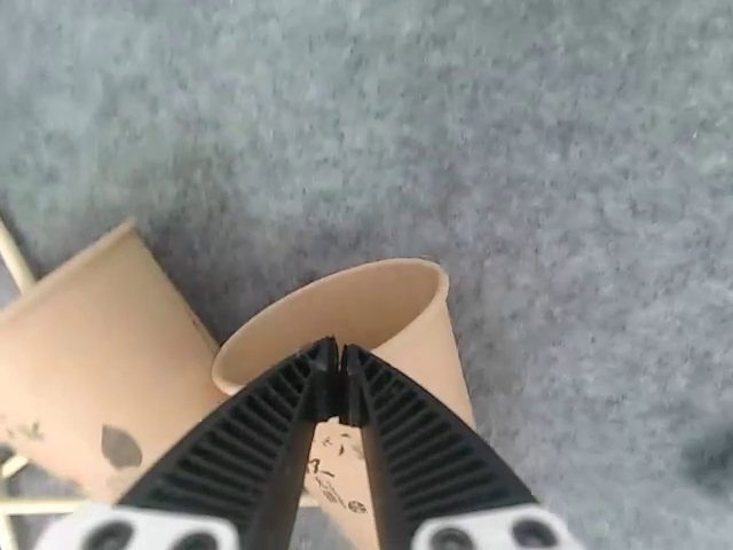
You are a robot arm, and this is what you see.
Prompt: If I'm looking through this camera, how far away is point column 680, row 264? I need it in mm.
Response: Around 194mm

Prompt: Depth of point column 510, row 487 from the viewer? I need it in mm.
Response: Around 85mm

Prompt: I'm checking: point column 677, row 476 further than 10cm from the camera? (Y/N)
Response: Y

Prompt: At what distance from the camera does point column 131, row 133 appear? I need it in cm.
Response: Around 18cm

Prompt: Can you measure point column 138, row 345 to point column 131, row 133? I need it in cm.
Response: Around 8cm

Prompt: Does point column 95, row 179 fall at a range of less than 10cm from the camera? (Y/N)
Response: N

